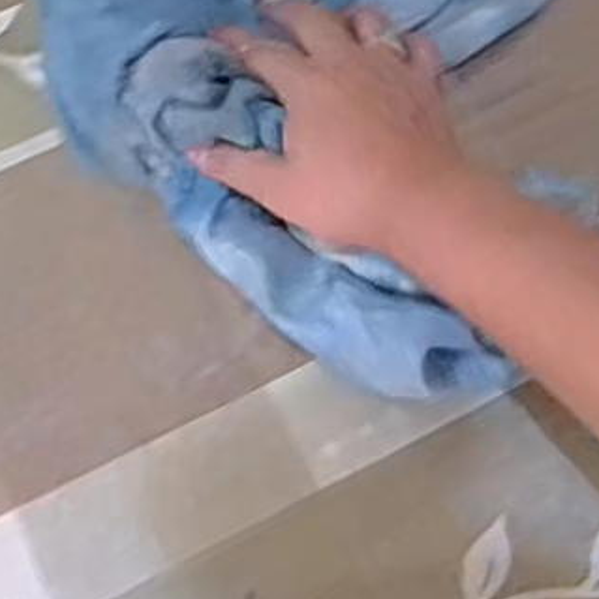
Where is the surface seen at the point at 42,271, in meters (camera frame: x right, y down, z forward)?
(-0.124, -0.014, 0.530)

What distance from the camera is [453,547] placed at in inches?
19.15

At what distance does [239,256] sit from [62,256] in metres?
0.094

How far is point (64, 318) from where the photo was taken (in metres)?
0.521

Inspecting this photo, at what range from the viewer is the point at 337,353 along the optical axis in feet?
1.559

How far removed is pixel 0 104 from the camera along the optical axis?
565 mm

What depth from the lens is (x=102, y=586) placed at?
48.2cm

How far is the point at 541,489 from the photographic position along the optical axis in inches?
19.38

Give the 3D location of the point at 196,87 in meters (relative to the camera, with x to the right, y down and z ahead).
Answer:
(-0.047, -0.096, 0.490)

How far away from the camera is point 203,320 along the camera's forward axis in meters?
0.521

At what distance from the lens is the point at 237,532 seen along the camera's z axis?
0.489m

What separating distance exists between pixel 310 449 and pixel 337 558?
4.9cm

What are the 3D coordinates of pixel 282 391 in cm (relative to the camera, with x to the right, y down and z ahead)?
(-0.8, 4.2, 50.8)

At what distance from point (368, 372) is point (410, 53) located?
0.527 ft

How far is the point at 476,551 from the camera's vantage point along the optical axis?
48.3 centimetres

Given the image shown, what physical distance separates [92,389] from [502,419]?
18.8cm
